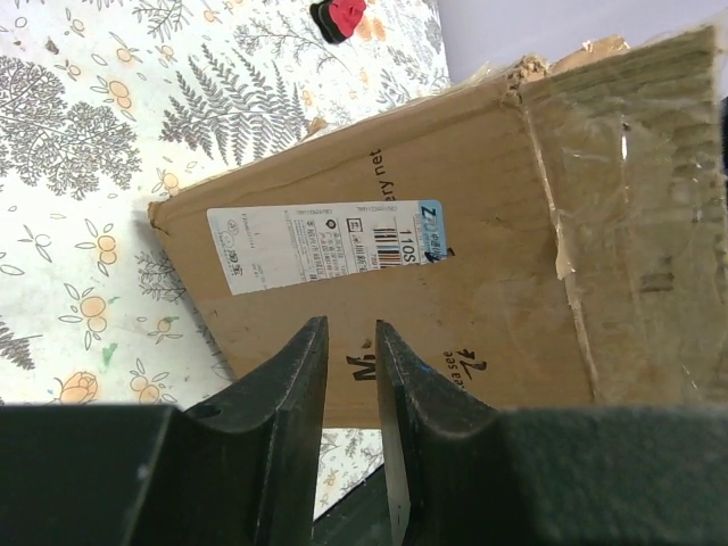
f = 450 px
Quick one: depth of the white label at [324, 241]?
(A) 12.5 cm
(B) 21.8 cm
B
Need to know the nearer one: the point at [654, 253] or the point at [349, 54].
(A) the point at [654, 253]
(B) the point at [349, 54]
A
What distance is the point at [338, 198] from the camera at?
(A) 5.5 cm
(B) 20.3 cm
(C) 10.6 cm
B
